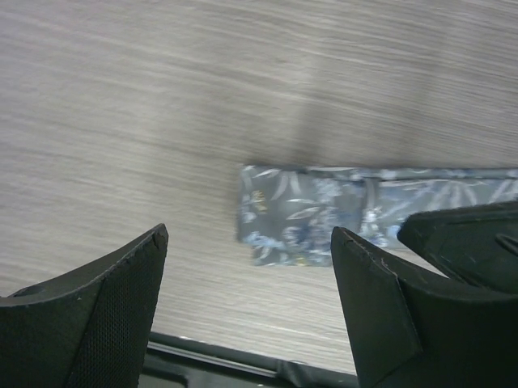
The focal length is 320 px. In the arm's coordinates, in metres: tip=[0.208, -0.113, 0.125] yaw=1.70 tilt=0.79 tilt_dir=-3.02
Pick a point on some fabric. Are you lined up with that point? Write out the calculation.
Fabric: at (292, 206)
Where the gripper would land if lowered vertically: (252, 212)
Gap right in the image ≈ 0.026 m
Gap up in the image ≈ 0.006 m
Image right, in the arm's axes = (cos(yaw), sin(yaw)) = (cos(1.70), sin(1.70)) = (-0.129, 0.992)
Image up, in the arm's axes = (-sin(yaw), cos(yaw)) = (-0.992, -0.129)
Move = gap right × image right + gap up × image up = 0.026 × (-0.129, 0.992) + 0.006 × (-0.992, -0.129) = (-0.009, 0.025) m
New position = tip + move = (0.208, -0.113) + (-0.009, 0.025) = (0.199, -0.088) m
Distance to move = √((-0.009)² + 0.025²) = 0.027 m
Lined up (within 0.02 m)? 0.027 ≥ 0.02, so no
